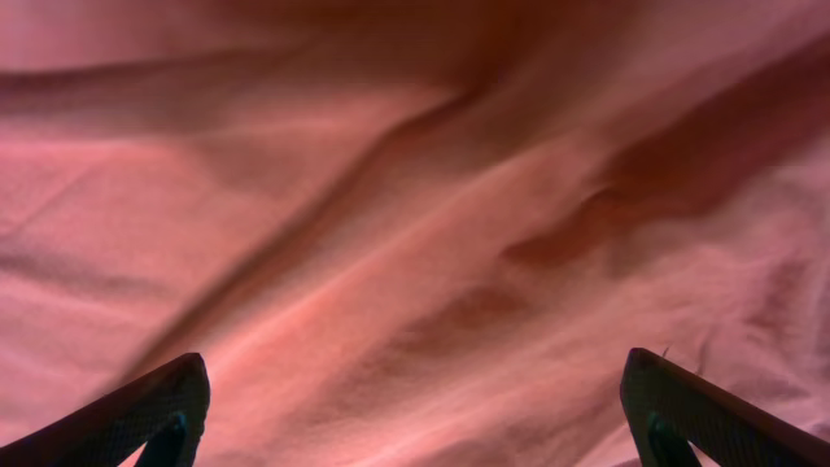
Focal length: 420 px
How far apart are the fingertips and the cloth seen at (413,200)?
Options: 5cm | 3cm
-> 5cm
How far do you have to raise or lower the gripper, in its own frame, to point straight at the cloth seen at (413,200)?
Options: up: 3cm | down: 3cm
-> up: 3cm
